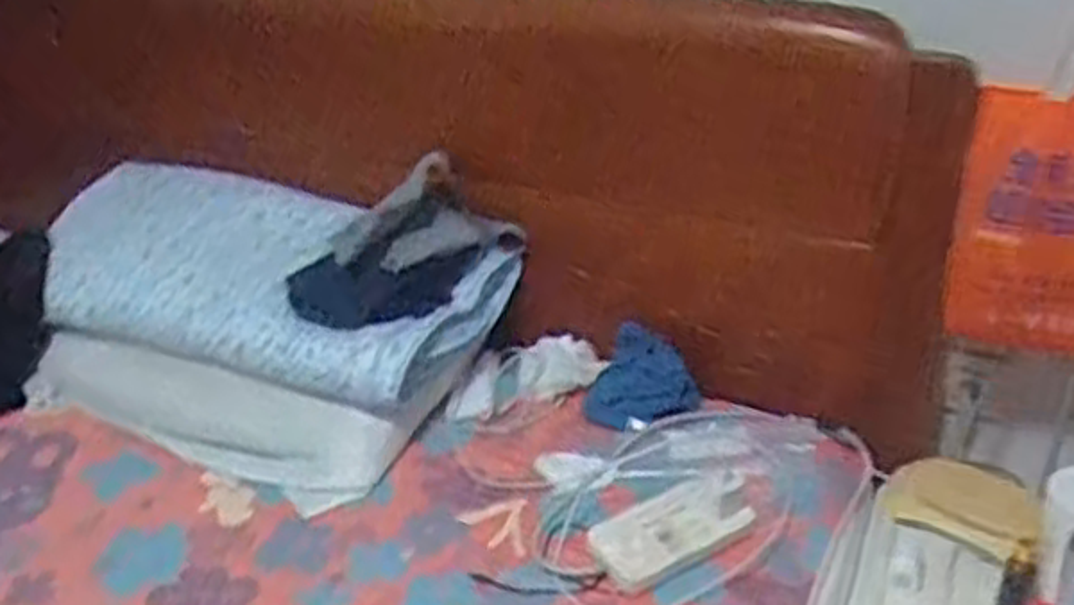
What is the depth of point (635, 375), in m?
1.431
